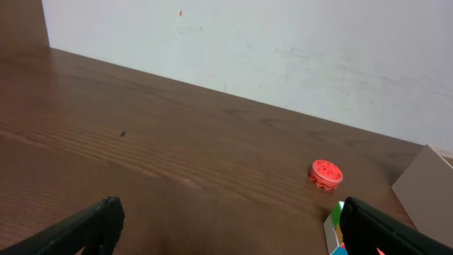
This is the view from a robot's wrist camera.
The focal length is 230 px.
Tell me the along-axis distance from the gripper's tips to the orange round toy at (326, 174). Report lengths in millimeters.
Close to 233 millimeters.
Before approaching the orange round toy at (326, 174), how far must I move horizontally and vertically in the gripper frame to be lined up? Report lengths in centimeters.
The alignment correction needed for the orange round toy at (326, 174) in the gripper frame is 16.1 centimeters to the right and 16.1 centimeters down.
